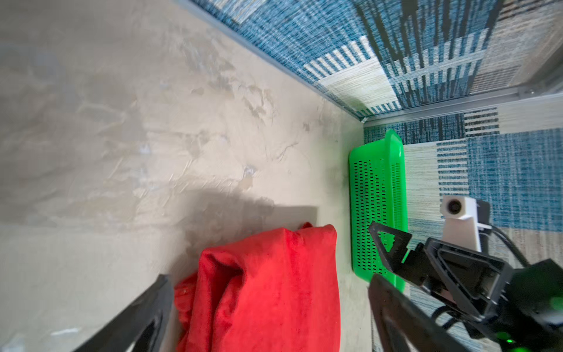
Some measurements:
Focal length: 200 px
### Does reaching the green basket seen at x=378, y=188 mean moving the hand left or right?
Right.

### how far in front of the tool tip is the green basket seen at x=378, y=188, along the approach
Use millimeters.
315mm.

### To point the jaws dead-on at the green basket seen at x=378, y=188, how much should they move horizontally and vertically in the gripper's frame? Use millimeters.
Right 246mm / down 145mm.

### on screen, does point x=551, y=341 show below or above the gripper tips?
Below.

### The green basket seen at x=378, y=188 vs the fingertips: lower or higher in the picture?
Higher.

